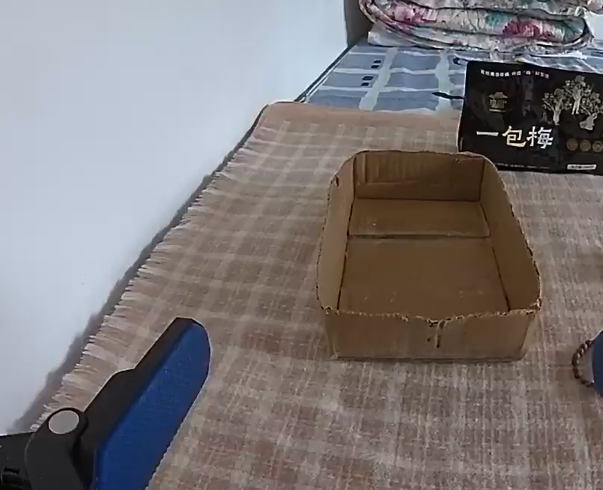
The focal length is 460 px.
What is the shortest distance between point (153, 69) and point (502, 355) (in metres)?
0.464

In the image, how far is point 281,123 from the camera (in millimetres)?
767

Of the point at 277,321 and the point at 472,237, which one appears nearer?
the point at 277,321

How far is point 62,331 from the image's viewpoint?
15.72 inches

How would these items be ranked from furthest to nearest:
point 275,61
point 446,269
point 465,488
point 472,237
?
point 275,61 → point 472,237 → point 446,269 → point 465,488

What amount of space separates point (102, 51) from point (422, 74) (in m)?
0.823

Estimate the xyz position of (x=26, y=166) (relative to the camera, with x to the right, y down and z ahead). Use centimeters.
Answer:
(-23.7, -5.7, 33.9)

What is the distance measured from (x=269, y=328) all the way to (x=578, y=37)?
1.285m

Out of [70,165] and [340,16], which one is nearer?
[70,165]

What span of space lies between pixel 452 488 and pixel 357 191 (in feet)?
1.203

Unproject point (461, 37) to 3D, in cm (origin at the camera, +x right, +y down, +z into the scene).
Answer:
(45.7, -60.9, 120.2)

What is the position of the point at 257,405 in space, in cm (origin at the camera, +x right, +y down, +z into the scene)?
(-3.8, 12.5, 34.7)

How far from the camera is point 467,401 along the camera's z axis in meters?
0.322

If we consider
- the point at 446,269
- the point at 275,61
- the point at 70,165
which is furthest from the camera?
the point at 275,61

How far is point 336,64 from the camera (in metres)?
1.166

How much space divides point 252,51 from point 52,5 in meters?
0.443

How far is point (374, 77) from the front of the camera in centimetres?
103.7

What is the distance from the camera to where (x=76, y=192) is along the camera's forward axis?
40.7 centimetres

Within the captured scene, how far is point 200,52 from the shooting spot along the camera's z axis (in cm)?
57.4

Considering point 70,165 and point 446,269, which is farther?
point 446,269

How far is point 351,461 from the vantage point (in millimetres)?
298

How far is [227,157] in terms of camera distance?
70.1 cm

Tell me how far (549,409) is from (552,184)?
1.177ft
